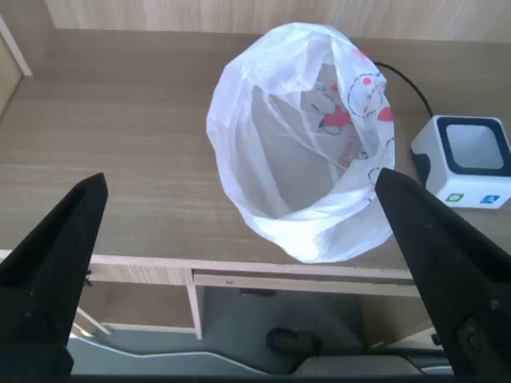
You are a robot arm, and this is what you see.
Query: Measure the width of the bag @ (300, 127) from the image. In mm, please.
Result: My estimate is 223 millimetres.
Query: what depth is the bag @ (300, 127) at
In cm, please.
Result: It's about 54.5 centimetres away.
